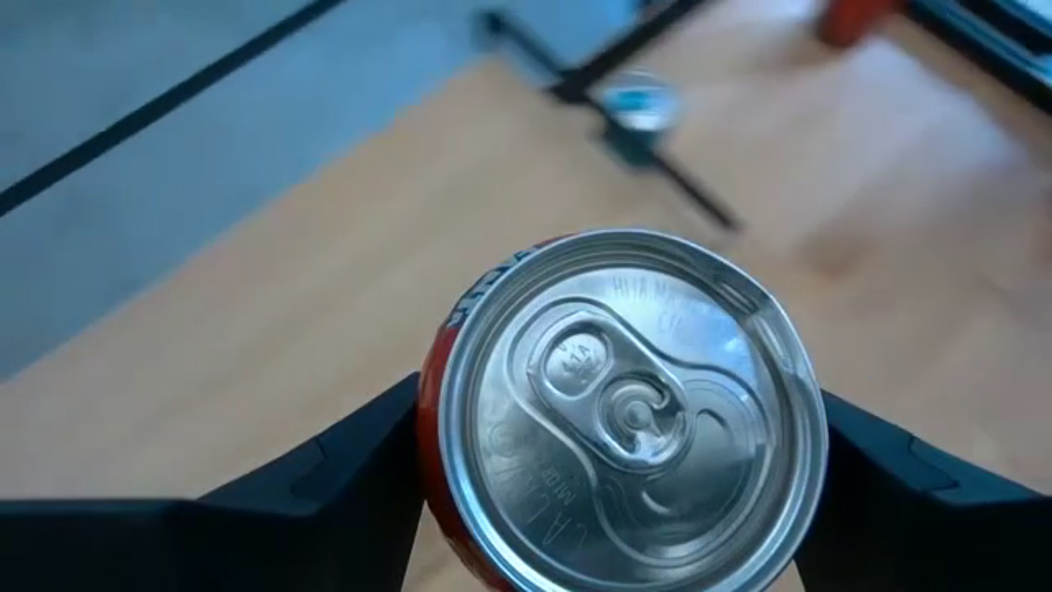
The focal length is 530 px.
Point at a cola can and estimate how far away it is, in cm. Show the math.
Position in the image: (622, 434)
Endpoints: (418, 409), (822, 409)
Apparent size = 822 − 418 = 404 px
Actual size ≈ 5.8 cm
Distance from the camera = focal length × actual size ÷ apparent size = 530 × 5.8 ÷ 404 = 7.6 cm
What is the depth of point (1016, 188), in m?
0.49
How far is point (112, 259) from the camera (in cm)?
131.5
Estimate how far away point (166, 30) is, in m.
1.56
